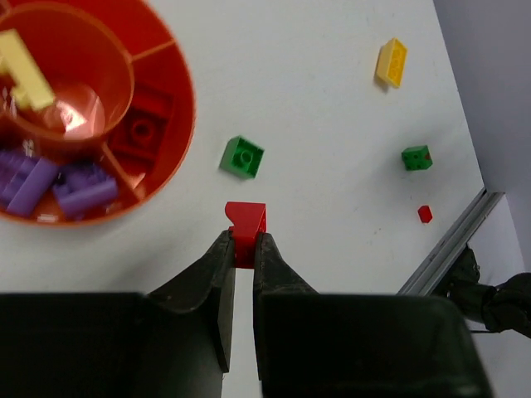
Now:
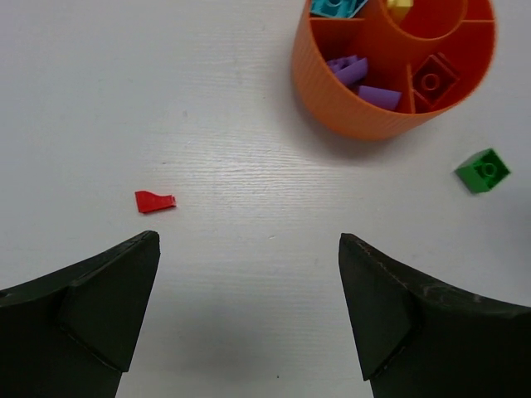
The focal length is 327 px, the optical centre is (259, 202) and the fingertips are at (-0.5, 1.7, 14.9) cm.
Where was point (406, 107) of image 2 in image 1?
[130, 193]
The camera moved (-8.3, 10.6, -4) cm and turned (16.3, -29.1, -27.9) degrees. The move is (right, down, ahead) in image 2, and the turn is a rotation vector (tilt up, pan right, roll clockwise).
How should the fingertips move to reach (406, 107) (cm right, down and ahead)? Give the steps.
Match in image 1: (130, 193)
Lens distortion: small
With the camera's turn undone = (130, 193) rotated by (-16.3, 29.1, 27.9) degrees = (292, 266)
Parallax in y = 266 − 107 = 159 px
Pixels from centre = 266 − 202 = 64 px
Depth = (focal length × move down − pixels from centre × move ahead) / parallax = (327 × 10.6 − 64 × (-4)) / 159 = (3466.2 − (-256)) / 159 = 3722.2 / 159 = 23.4 cm
Right of the camera ≈ 10.7 cm
Down from the camera ≈ -6.9 cm
Offset = (right, down, depth) − fingertips = (10.7, -6.9, 23.4) − (-0.5, 1.7, 14.9) = (11.2, -8.6, 8.5) cm
Between the fingers? no
